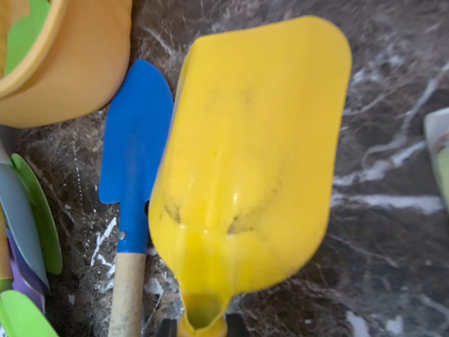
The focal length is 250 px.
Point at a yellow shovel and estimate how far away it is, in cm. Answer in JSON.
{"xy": [241, 197], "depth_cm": 7.4}
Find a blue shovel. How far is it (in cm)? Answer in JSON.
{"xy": [139, 117], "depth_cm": 17.0}
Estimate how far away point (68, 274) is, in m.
0.187
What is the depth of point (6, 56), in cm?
22.8
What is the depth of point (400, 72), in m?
0.115
